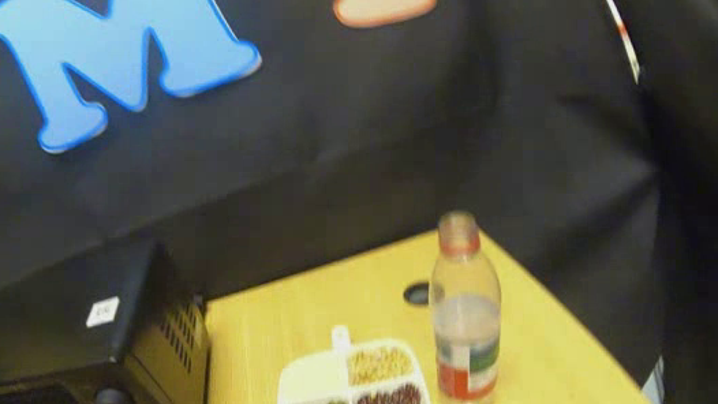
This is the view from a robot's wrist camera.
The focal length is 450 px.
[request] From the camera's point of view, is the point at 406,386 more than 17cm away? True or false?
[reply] True.
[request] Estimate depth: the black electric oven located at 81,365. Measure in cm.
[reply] Approx. 27.3cm.
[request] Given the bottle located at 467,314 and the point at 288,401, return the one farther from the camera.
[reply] The point at 288,401.
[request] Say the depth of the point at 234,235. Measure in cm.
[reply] Approx. 63.0cm.
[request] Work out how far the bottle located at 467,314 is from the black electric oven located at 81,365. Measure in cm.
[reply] Approx. 31.4cm.
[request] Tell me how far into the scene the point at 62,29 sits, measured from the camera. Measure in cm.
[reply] Approx. 47.6cm.
